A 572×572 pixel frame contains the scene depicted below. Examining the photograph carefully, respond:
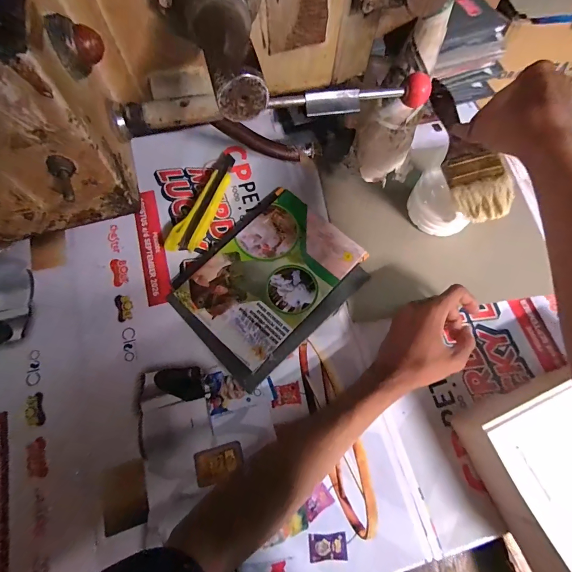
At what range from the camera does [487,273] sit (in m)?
0.48

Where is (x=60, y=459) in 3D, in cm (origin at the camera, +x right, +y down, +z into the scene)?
(-24.7, 19.0, 36.9)

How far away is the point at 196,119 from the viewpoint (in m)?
0.27

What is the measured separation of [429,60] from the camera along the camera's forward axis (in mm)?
314

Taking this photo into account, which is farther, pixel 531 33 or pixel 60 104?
pixel 531 33

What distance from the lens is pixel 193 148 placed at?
0.54m

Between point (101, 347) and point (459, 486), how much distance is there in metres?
0.44

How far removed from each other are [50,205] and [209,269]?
214 millimetres

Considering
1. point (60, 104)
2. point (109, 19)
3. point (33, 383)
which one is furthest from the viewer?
point (33, 383)

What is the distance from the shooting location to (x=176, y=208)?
1.559ft

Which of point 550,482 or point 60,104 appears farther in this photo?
point 550,482

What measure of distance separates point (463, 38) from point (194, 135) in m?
0.42

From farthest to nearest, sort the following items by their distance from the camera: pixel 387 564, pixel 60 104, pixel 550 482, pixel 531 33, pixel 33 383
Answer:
pixel 531 33 > pixel 33 383 > pixel 387 564 > pixel 550 482 > pixel 60 104

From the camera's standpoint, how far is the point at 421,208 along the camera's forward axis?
1.478ft

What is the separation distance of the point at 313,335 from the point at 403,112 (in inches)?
10.56

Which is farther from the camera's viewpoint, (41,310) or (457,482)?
(41,310)

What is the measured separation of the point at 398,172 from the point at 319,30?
8.31 inches

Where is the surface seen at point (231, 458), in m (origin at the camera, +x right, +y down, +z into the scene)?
(-0.059, 0.189, 0.369)

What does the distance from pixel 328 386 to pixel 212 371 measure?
0.452ft

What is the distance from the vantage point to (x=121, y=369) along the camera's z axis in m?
0.40

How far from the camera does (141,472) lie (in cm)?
36.7

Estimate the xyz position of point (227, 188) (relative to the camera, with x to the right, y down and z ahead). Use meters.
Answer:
(-0.085, -0.141, 0.485)

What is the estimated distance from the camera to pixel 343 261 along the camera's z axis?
1.466 feet
